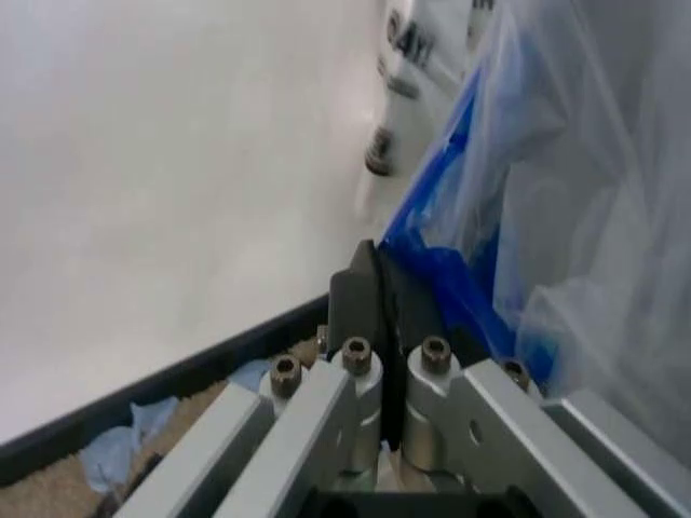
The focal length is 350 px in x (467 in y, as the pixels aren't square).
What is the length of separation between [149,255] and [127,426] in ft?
0.603

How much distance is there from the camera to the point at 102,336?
0.343 metres

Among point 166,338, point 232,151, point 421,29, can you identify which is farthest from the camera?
point 166,338

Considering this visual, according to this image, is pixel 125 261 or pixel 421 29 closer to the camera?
pixel 421 29

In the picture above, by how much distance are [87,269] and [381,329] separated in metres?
0.306

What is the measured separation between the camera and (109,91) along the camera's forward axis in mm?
241

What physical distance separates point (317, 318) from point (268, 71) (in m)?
0.248

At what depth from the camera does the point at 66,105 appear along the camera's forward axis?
23.5 centimetres

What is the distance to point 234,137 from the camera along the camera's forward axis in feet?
0.973

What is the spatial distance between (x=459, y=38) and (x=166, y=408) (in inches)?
16.71

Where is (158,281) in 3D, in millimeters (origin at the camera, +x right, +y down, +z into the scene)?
(-181, 16, 338)

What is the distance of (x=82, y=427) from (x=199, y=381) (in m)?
0.124

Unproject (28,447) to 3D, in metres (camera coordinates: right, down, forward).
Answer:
(-0.340, 0.152, 0.372)

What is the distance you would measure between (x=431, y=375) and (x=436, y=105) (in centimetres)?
22.3

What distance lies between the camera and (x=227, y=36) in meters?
0.254

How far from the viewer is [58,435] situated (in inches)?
14.91

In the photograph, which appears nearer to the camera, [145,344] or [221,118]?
[221,118]

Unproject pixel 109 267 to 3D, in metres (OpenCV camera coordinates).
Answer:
(-0.210, 0.006, 0.309)

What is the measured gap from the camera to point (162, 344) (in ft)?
1.249

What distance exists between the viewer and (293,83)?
0.293 m

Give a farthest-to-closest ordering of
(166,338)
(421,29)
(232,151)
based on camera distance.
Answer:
(166,338)
(232,151)
(421,29)

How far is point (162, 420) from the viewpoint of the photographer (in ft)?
1.345

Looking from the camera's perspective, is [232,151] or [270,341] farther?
[270,341]
